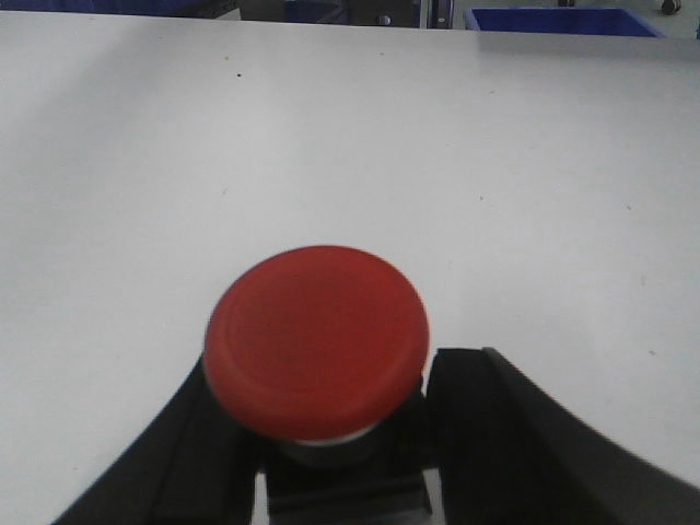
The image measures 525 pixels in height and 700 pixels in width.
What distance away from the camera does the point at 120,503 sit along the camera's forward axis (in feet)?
0.246

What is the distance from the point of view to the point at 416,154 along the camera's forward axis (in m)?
0.228

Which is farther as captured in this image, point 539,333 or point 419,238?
point 419,238

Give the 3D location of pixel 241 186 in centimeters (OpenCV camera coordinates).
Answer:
(-4.2, -2.3, 21.6)

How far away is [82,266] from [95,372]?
0.047m

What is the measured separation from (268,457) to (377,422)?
0.021m

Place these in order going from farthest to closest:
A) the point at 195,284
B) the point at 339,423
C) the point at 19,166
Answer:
1. the point at 19,166
2. the point at 195,284
3. the point at 339,423

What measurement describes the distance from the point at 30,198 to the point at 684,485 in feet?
0.737

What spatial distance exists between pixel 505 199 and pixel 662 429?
96 millimetres

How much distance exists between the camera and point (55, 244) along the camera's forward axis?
0.195 m

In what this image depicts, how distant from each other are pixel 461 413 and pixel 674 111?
0.723 feet

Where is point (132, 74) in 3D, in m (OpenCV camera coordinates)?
(-0.110, -0.087, 0.283)

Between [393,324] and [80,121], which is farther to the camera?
[80,121]

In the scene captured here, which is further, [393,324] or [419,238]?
[419,238]

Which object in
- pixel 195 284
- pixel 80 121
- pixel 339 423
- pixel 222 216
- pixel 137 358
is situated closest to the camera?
pixel 339 423

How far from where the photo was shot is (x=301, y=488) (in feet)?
0.293

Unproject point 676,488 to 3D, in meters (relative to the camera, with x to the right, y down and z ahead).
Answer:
(0.046, 0.034, 0.076)

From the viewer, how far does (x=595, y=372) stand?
15.0 cm

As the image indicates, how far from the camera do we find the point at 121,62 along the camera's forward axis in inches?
11.53

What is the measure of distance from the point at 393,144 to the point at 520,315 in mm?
100

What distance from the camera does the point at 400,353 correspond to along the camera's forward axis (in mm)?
83

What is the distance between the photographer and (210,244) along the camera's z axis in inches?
7.59

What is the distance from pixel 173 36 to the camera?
31.5cm
